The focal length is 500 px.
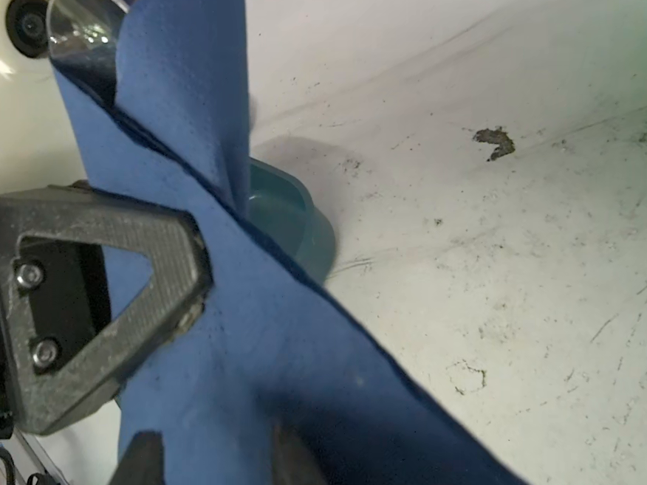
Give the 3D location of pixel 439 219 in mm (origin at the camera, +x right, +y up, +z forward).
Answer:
(86, 20, 425)

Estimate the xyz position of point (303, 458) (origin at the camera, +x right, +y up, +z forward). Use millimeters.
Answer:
(-4, -33, 88)

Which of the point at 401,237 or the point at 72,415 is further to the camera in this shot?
the point at 401,237

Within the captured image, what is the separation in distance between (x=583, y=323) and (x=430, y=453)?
12.56 inches

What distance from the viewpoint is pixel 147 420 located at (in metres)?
0.121

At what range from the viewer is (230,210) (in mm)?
102

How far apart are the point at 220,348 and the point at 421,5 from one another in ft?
1.561

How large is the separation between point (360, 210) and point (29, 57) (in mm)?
345

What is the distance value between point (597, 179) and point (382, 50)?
0.223 meters

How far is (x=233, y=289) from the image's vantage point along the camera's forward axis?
3.99 inches

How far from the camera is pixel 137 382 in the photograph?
124mm

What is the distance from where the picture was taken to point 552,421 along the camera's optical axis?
35.5cm

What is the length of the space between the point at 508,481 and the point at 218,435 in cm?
5.5

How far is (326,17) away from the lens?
22.04 inches

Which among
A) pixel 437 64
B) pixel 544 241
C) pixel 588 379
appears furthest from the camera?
pixel 437 64

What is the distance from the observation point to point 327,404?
0.087 m

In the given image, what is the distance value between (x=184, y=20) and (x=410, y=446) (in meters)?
0.086

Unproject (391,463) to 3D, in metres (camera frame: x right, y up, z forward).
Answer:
(0.008, -0.029, 0.079)

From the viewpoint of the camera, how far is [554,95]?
0.412 metres

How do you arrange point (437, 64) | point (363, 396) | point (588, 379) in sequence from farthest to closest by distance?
1. point (437, 64)
2. point (588, 379)
3. point (363, 396)

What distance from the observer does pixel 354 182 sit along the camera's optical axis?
0.475 m

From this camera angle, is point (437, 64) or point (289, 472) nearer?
point (289, 472)

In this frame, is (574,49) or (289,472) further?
(574,49)
